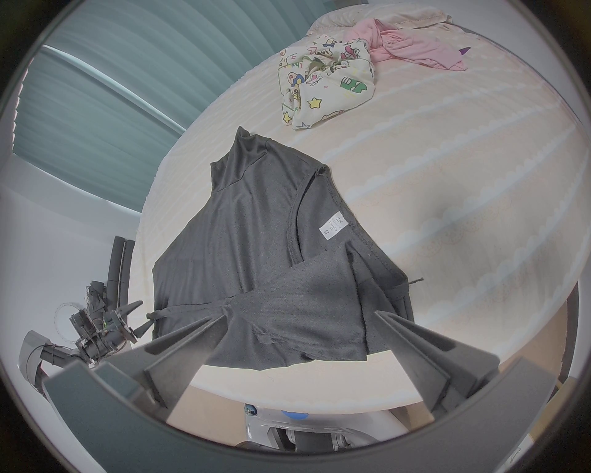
What's the camera's distance to the point at (153, 177)? Answer in metres. Just the number. -> 1.447
What distance is the point at (255, 95) from the camera at? Answer in metres. Just the number. -> 0.448
Which sits closer to the camera, the point at (180, 163) or the point at (365, 259), in this frame? -> point at (365, 259)
Which of the point at (320, 353) and the point at (220, 258) is at the greater distance from the camera? -> point at (220, 258)
For this image, determine the depth of the point at (296, 299). Answer in metres. Just the number. -> 0.156
Based on this photo, what's the distance between the point at (320, 353) and the point at (365, 259)? Answer in metres. Just the number. -> 0.107
